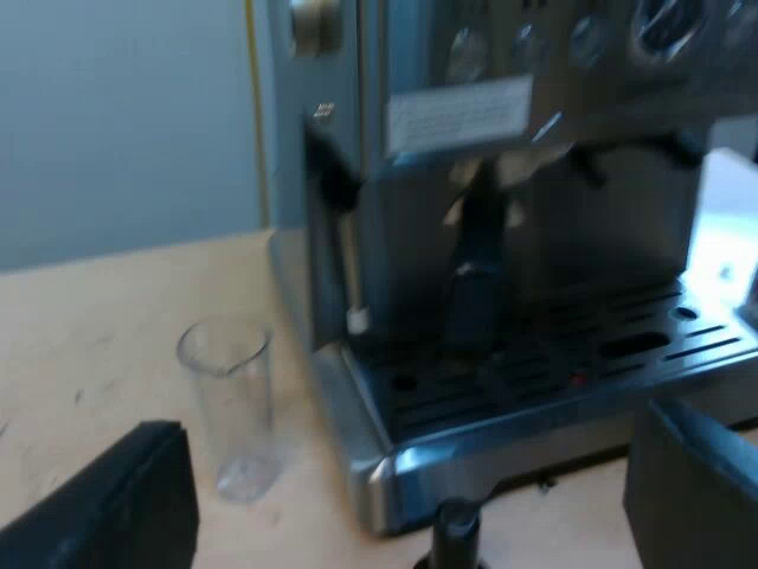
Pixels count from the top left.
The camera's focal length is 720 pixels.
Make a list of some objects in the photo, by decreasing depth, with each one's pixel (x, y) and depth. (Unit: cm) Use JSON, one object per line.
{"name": "clear drinking glass", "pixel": [227, 358], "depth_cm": 43.4}
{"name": "black cylindrical object", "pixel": [456, 526], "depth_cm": 35.9}
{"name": "silver espresso machine", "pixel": [480, 251], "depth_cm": 32.8}

